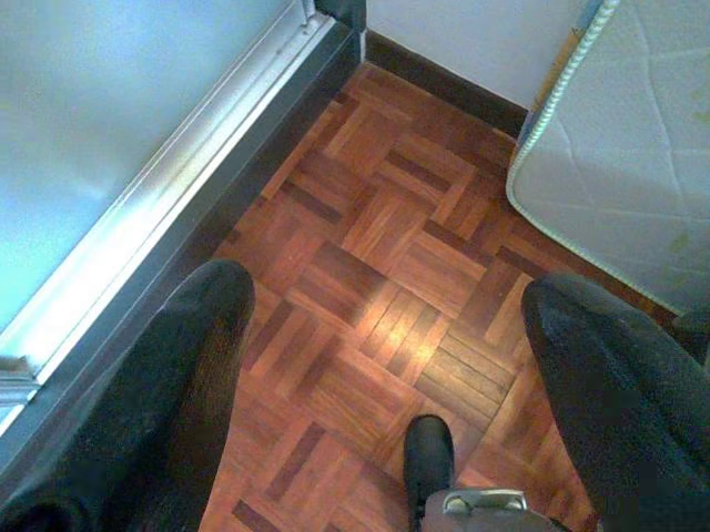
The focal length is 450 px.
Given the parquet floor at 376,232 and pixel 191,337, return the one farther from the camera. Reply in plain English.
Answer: In terms of distance to the camera, between the parquet floor at 376,232 and pixel 191,337 the larger belongs to the parquet floor at 376,232.
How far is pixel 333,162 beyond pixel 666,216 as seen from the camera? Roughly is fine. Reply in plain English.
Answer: Depth-wise, pixel 333,162 exceeds pixel 666,216 by 11 inches.
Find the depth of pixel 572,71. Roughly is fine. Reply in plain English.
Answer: The distance between the lens and pixel 572,71 is 16 inches.
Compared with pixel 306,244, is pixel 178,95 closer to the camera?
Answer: Yes.
